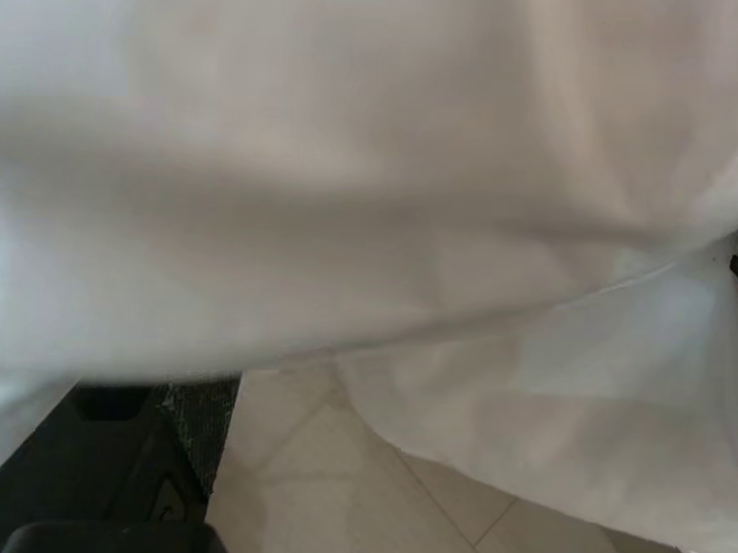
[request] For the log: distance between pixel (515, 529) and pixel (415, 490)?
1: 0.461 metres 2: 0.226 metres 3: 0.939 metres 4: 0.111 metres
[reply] 4: 0.111 metres
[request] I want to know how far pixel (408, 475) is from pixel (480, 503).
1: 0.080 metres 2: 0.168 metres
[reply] 1: 0.080 metres
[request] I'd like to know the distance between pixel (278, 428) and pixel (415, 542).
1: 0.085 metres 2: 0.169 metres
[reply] 2: 0.169 metres
